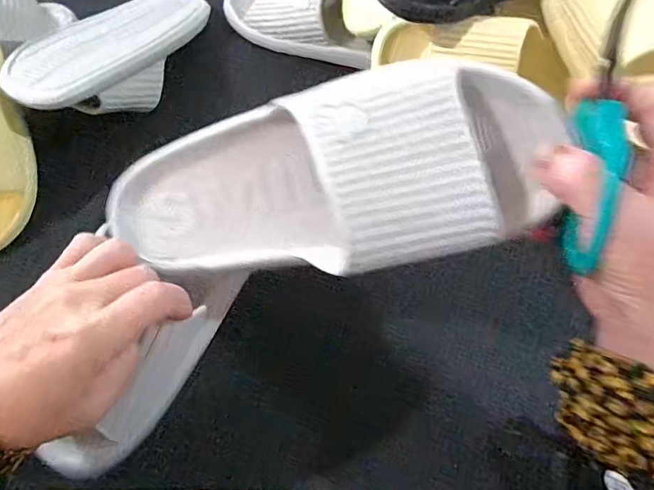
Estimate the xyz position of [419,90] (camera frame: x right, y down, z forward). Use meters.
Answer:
(0.045, -0.081, 0.255)

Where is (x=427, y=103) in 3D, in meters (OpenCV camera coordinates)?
(0.048, -0.074, 0.253)

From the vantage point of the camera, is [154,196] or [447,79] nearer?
[447,79]

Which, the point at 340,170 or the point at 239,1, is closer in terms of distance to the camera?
the point at 340,170

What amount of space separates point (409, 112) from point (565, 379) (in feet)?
0.560

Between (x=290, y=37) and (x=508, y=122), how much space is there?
1.081 feet

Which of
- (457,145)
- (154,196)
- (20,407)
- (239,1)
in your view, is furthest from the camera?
(239,1)

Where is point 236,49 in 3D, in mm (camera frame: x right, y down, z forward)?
(-110, -232, 544)

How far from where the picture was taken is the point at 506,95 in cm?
27.5

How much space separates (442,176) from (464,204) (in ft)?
0.056

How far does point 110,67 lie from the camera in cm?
41.0

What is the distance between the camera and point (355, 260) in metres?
0.243

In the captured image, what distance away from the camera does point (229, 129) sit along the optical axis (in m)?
0.285

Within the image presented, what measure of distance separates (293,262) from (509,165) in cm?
13.0

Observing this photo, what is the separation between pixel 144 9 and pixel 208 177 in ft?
1.088

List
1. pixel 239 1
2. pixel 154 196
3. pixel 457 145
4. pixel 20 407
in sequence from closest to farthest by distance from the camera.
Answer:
pixel 20 407 < pixel 457 145 < pixel 154 196 < pixel 239 1

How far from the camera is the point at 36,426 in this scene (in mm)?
212

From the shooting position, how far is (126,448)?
0.298m

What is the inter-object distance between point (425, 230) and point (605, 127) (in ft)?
0.321

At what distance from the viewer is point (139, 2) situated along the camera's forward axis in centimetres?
51.7

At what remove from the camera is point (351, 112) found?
9.79 inches

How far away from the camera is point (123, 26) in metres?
0.469

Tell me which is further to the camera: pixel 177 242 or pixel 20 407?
pixel 177 242
